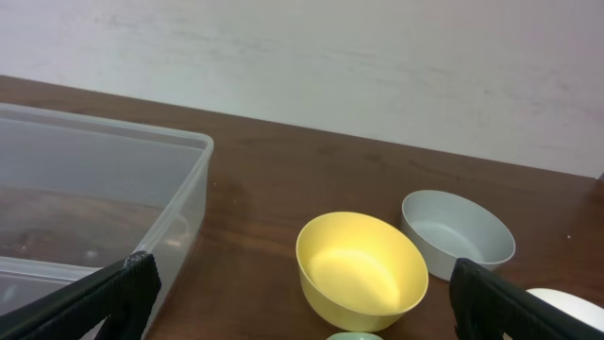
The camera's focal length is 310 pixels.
the yellow bowl at (363,270) side relative to gripper (left/right) ... Right
gripper tip distance to the container at (104,178) ... 0.330m
the yellow bowl at (363,270) distance along gripper axis ... 0.173m
